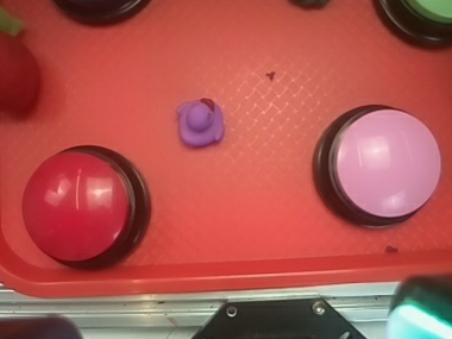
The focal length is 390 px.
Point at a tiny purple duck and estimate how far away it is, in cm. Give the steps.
Location: (202, 121)
Endpoints: (198, 100), (203, 145)
Apparent span = √((203 − 198)² + (145 − 100)²) = 45 px
Physical span ≈ 3.2 cm
Distance = focal length × physical span ÷ apparent span = 390 × 3.2 ÷ 45 = 27.7 cm
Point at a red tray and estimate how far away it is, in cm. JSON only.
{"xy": [242, 220], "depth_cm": 29.0}
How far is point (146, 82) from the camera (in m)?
0.293
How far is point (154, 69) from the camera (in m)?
0.294
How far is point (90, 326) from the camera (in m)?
0.294
